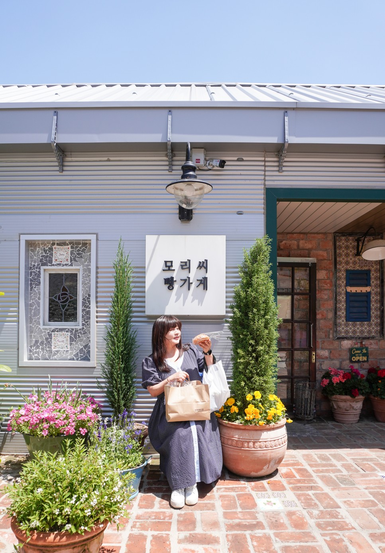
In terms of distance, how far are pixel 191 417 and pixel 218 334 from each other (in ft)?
3.59

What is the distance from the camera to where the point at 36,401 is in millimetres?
3664

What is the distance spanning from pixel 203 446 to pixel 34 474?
1540 mm

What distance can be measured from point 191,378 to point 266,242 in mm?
1725

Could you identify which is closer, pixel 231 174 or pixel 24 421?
pixel 24 421

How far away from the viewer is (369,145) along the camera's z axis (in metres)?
4.10

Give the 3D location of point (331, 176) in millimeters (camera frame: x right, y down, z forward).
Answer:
(1677, -1215, 4352)

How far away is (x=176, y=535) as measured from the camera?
2.67 metres

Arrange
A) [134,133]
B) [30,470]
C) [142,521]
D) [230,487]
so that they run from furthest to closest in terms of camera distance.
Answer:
1. [134,133]
2. [230,487]
3. [142,521]
4. [30,470]

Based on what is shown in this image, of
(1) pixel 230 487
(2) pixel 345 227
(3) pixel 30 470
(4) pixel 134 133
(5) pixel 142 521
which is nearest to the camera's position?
(3) pixel 30 470

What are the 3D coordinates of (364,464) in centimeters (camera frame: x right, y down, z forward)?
(185, 202, 387)

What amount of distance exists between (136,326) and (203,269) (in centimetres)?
102

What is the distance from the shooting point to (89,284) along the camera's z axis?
4.31 meters

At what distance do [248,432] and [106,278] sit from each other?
7.45 feet

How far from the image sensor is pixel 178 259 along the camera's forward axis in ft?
13.5

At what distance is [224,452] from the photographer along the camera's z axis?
3.56 metres

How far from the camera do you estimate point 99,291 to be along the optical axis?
420 cm

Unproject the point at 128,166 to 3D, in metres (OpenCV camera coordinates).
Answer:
(-0.78, -1.33, 4.34)

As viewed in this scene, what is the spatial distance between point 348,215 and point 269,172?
1.75m

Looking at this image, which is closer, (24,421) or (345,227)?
(24,421)

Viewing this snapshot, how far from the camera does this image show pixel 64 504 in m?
2.07

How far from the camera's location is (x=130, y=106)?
3.97 metres

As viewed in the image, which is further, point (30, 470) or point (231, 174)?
point (231, 174)
